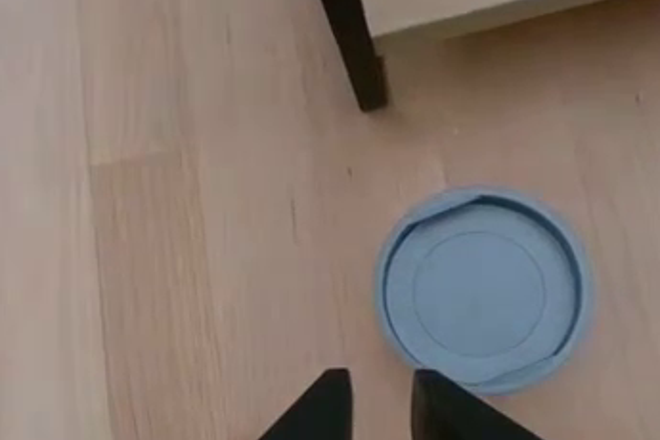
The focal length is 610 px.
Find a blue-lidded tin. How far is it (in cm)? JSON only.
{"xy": [484, 278], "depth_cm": 18.6}
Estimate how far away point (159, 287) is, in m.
0.24
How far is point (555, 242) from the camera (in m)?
0.18
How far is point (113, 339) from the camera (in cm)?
23.7
